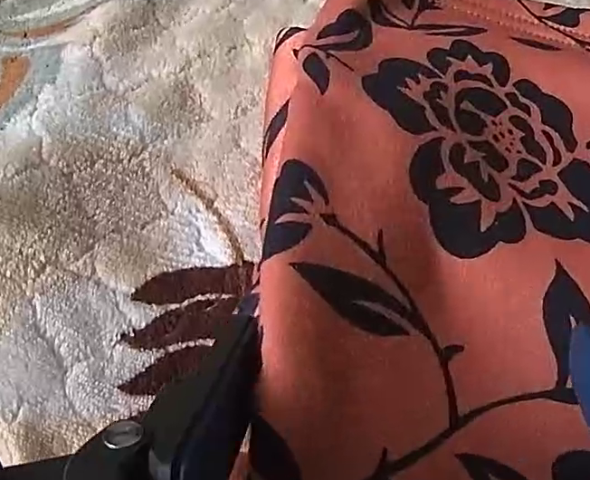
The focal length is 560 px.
- the spot at (45, 268) distance to camera: 0.157 metres.
- the spot at (13, 349) distance from viewpoint: 0.145 metres.
- d(the spot at (45, 268), the spot at (13, 349)): 0.027 metres.
